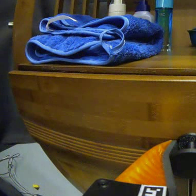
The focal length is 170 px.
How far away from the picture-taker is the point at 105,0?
0.436 m

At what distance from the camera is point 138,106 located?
0.484 ft

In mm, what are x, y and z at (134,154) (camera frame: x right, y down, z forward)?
(32, 69, 172)

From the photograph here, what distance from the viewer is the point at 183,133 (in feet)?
0.446

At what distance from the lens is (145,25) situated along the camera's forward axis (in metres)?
0.207

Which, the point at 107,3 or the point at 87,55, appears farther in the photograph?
the point at 107,3

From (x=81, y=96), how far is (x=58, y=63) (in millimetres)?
74

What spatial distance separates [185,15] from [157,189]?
48.1 centimetres

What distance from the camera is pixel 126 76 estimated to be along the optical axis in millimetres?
155

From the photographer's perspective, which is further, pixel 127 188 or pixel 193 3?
pixel 193 3

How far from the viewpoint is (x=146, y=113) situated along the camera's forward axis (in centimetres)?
14.6

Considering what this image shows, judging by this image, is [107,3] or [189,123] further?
[107,3]

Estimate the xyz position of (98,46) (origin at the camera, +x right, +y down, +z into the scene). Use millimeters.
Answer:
(-3, -61, 177)

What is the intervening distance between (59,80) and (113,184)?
0.136 metres

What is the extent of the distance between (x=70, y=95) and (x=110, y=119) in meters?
0.053

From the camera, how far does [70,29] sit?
22.2cm

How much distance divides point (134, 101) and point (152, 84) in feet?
0.080

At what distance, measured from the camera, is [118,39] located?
174mm

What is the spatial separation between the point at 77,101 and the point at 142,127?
0.075 metres

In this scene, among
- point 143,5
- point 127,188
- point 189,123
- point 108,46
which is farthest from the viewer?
point 143,5

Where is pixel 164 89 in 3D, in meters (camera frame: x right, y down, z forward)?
(0.055, -0.008, 0.132)

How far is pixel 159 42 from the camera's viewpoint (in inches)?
10.87

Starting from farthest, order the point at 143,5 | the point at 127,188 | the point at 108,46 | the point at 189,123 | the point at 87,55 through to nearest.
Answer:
the point at 143,5 > the point at 87,55 > the point at 108,46 > the point at 189,123 > the point at 127,188
